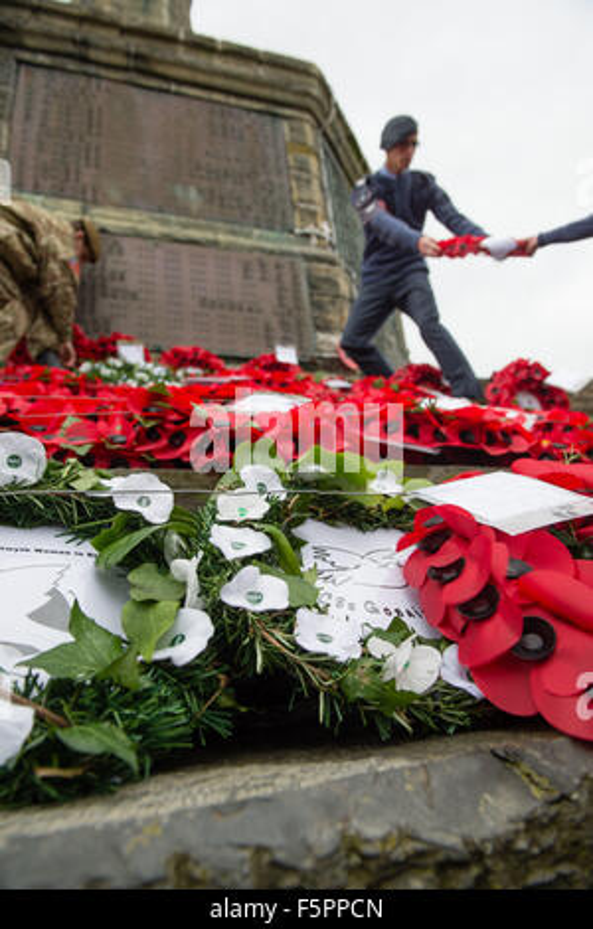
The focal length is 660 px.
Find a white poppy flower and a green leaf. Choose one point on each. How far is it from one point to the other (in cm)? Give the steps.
White poppy flower: pixel (327, 635), depth ≈ 53.9 cm
Green leaf: pixel (80, 651), depth ≈ 49.7 cm
Gap in the image plane ≈ 18.7 cm
Depth gap = 53.9 − 49.7 = 4.2 cm
Total distance = √(gap in the image plane² + depth gap²) = √(18.7² + 4.2²) = 19.2 cm
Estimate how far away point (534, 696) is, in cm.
51.7
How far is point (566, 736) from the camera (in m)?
0.50
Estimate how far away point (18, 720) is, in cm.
43.4
